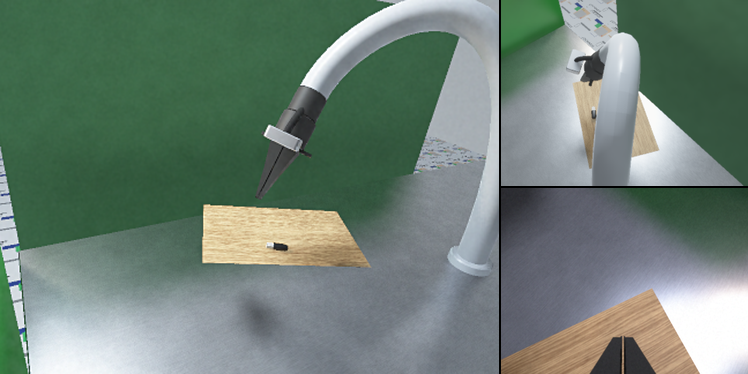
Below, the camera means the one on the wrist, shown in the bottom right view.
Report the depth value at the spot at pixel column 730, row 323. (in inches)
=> approx. 11 inches
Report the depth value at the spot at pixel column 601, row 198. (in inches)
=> approx. 12 inches
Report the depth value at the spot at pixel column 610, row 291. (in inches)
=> approx. 10 inches
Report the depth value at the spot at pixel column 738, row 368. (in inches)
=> approx. 11 inches
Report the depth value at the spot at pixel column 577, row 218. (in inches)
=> approx. 12 inches
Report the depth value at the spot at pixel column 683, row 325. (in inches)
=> approx. 11 inches
